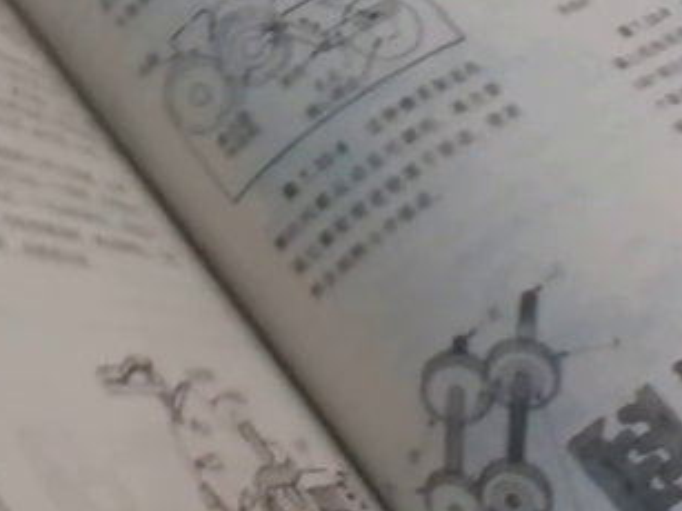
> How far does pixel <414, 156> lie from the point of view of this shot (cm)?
25.3 centimeters
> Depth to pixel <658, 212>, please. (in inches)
10.0 inches
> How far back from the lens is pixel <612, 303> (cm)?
24.1 centimeters
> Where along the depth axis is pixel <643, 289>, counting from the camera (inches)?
9.6 inches
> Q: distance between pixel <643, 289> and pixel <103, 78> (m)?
0.114 meters
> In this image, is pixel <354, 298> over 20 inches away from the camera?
nope
